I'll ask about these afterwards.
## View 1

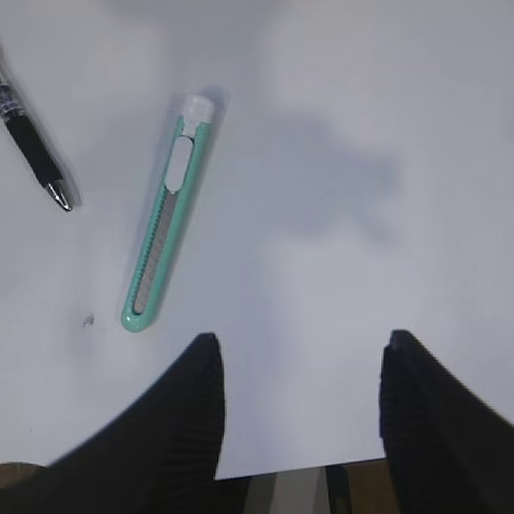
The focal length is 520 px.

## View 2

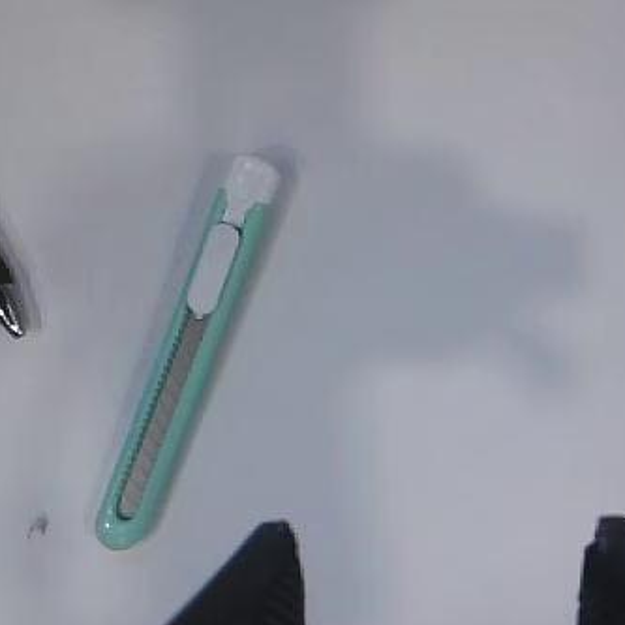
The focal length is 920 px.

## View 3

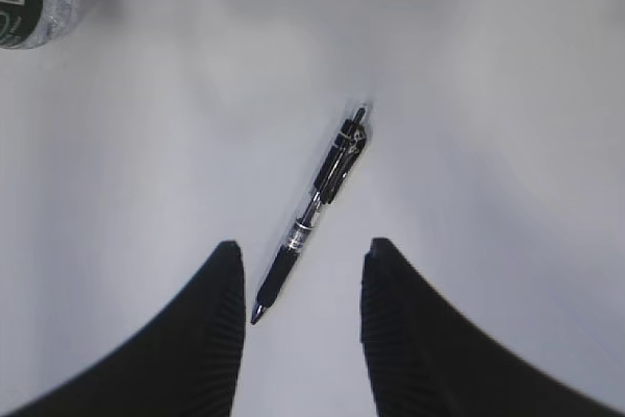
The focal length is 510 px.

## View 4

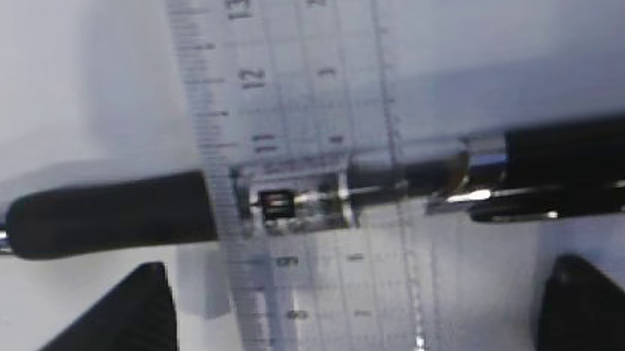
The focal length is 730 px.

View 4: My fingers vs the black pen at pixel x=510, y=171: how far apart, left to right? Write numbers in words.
right by two centimetres

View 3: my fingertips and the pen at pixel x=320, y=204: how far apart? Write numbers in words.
seventeen centimetres

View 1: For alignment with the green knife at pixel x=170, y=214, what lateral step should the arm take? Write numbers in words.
left by six centimetres

